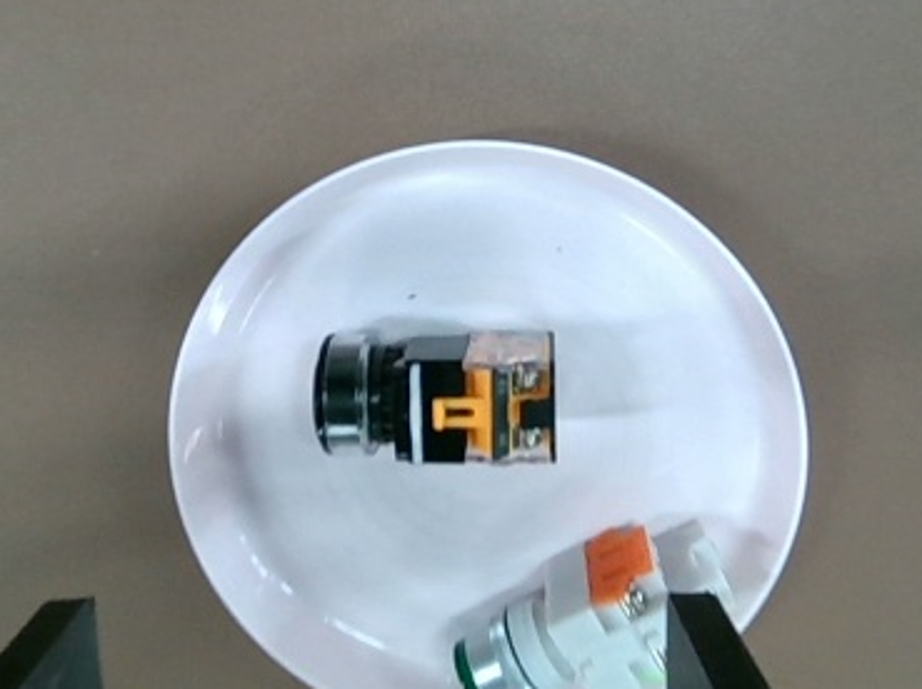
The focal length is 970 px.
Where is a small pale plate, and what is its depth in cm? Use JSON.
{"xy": [261, 520], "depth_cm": 30.2}
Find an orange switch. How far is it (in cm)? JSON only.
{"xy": [443, 410], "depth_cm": 25.8}
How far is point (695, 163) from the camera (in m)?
0.276
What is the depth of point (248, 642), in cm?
32.0
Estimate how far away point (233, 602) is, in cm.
29.5
